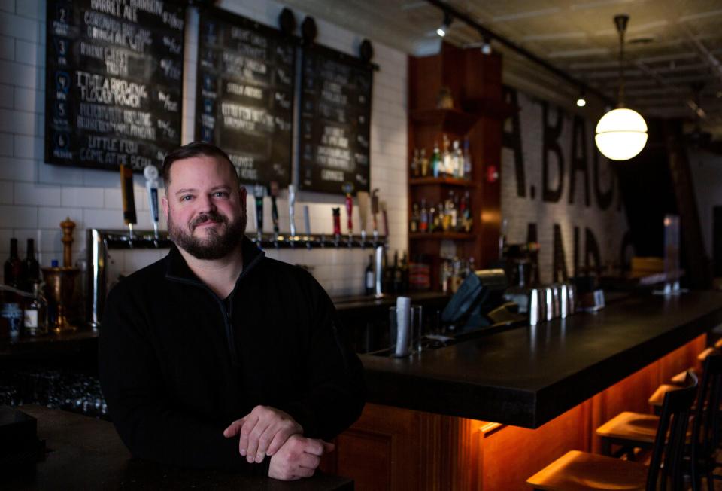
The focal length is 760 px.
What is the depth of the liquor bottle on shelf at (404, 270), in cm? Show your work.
Opposite edges: (404, 252), (404, 293)
Physical size ≈ 33.3 cm
Size in the image = 293 - 252 = 41 px
Depth = focal length · physical size / size in the image = 760 · 33.3 / 41 = 617.3 cm
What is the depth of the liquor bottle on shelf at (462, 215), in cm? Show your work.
Opposite edges: (464, 193), (463, 231)
Physical size ≈ 33.4 cm
Size in the image = √((464 - 463)² + (231 - 193)²) = 38 px
Depth = focal length · physical size / size in the image = 760 · 33.4 / 38 = 668.0 cm
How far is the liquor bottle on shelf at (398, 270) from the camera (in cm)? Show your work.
Opposite edges: (398, 252), (396, 293)
Physical size ≈ 33.2 cm
Size in the image = √((398 - 396)² + (293 - 252)²) = 41 px
Depth = focal length · physical size / size in the image = 760 · 33.2 / 41 = 615.4 cm
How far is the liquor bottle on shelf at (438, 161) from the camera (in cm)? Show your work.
Opposite edges: (435, 142), (439, 176)
Physical size ≈ 28.9 cm
Size in the image = √((439 - 435)² + (176 - 142)²) = 34 px
Depth = focal length · physical size / size in the image = 760 · 28.9 / 34 = 646.0 cm
